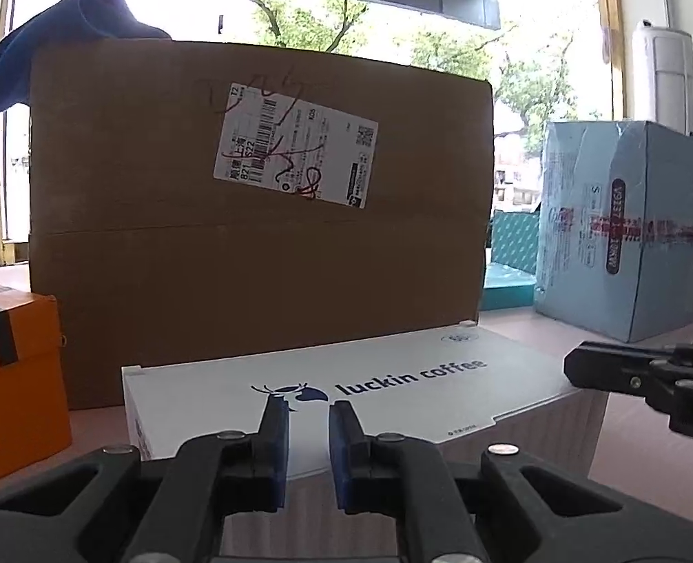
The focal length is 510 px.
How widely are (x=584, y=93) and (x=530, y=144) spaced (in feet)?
1.999

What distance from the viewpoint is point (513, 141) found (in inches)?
143.18

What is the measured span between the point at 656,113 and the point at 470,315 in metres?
2.391

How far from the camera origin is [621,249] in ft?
1.892

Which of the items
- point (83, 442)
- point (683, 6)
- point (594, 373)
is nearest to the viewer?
point (594, 373)

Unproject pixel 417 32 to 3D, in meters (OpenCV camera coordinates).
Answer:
(0.569, -1.888, 3.585)

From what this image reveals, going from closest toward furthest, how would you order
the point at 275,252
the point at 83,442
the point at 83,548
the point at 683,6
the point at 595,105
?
the point at 83,548 < the point at 83,442 < the point at 275,252 < the point at 683,6 < the point at 595,105

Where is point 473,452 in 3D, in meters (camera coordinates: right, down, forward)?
(0.047, 0.062, 0.177)

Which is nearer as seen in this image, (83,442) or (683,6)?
(83,442)

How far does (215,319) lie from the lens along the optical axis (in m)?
0.393

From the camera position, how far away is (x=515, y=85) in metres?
3.654

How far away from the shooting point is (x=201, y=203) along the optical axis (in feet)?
1.212

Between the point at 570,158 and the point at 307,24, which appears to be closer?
the point at 570,158

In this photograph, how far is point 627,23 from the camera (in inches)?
104.50

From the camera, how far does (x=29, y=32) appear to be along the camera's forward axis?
283 millimetres

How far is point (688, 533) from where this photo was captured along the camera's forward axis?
5.9 cm

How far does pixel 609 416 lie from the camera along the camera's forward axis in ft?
1.278

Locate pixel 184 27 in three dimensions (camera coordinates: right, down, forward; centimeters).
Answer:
(-96.8, -158.2, 280.1)

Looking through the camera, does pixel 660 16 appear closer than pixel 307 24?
Yes

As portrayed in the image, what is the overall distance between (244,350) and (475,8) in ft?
13.509

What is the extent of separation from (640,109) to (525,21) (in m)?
1.375

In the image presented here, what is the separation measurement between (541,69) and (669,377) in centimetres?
387.8

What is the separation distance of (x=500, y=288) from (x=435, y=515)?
696mm
